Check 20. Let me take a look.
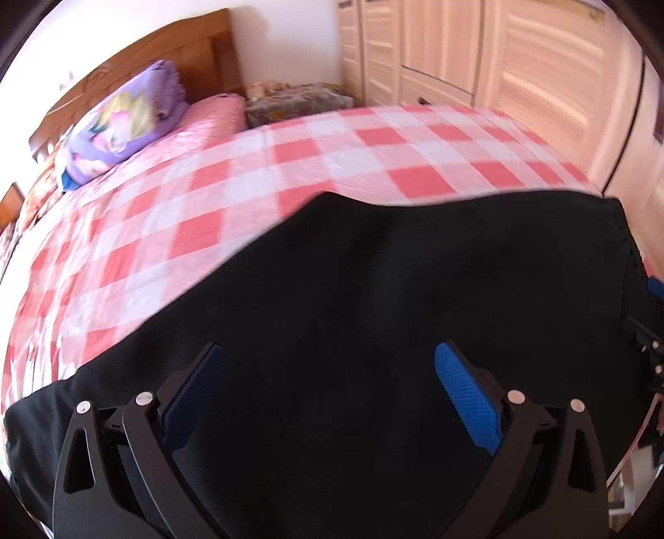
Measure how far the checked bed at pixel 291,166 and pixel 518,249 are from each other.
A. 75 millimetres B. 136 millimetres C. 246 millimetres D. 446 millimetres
C.
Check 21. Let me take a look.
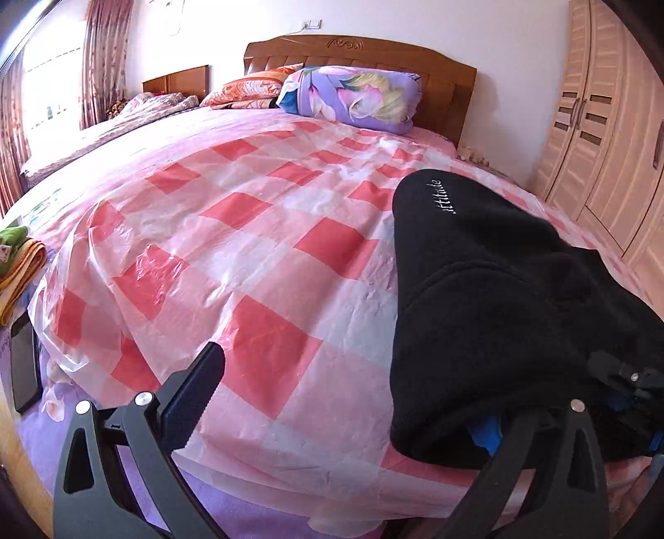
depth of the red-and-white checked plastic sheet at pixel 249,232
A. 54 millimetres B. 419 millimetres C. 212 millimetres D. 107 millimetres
C.
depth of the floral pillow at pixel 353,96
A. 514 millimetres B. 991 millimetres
B.
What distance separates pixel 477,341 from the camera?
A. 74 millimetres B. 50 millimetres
A.
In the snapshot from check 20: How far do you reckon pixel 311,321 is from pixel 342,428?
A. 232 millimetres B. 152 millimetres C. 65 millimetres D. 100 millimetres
C.
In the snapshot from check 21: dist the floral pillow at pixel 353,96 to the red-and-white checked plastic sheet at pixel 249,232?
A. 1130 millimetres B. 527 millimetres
A.
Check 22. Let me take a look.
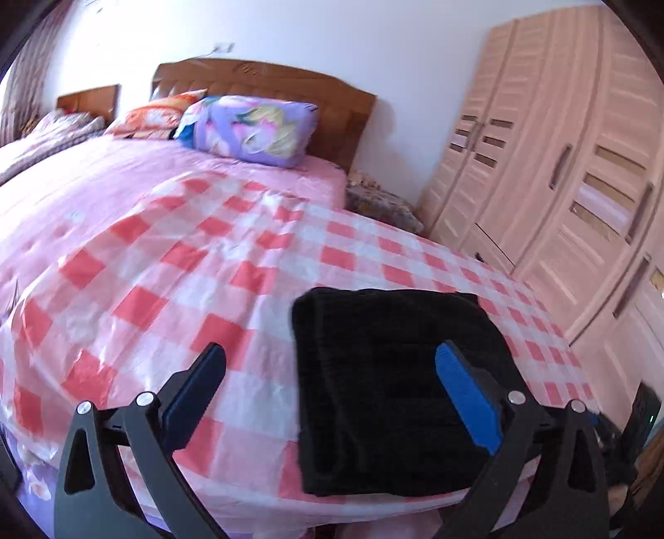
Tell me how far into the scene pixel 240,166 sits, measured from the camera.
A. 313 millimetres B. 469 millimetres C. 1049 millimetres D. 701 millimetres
C.
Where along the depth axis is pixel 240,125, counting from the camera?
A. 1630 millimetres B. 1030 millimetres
B.
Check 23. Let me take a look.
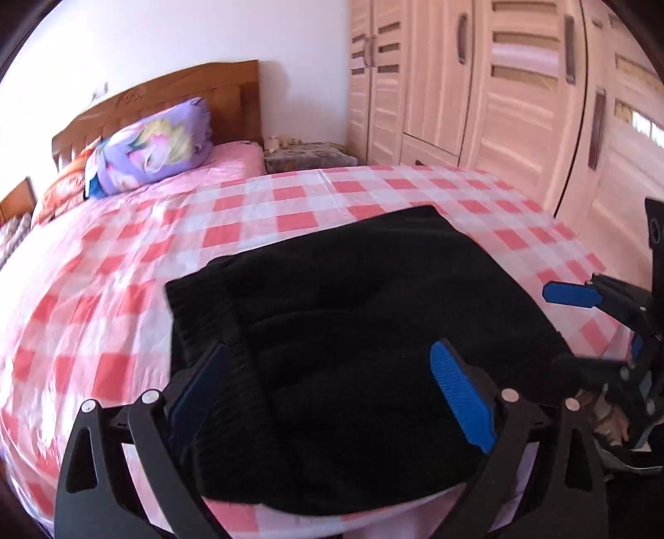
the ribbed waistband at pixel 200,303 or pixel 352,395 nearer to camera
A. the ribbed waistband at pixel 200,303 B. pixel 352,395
B.
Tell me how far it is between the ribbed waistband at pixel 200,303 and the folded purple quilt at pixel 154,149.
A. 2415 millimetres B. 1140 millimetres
B.
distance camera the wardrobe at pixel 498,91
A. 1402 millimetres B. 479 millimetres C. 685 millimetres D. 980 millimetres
B.
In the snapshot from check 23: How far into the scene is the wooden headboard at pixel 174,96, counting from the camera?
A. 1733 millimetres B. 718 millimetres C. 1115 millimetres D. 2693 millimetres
C.
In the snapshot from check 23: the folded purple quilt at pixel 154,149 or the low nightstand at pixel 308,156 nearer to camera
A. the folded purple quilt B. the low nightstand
A.
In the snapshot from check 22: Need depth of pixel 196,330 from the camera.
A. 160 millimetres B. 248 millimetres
B.
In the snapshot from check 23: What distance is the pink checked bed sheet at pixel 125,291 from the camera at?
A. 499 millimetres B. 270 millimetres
B.
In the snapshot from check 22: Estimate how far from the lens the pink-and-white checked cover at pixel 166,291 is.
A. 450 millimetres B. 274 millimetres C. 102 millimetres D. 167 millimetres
B.
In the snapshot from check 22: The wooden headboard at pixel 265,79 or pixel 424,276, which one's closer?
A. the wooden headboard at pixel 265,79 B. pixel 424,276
B.
